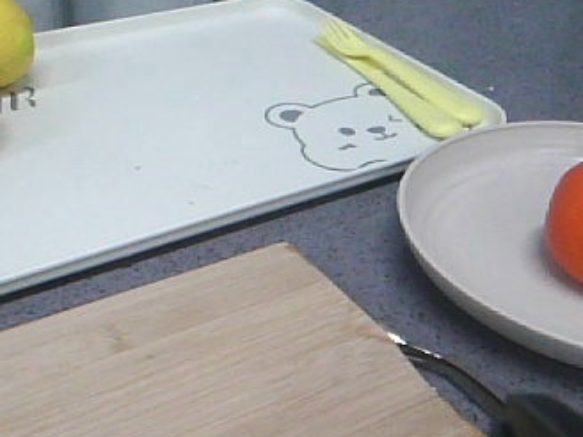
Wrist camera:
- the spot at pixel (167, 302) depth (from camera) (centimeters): 36.1
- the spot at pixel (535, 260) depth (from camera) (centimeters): 42.3
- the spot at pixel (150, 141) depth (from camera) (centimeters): 50.8
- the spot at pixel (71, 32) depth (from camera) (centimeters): 61.6
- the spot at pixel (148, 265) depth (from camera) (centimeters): 40.7
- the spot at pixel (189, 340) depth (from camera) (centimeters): 34.3
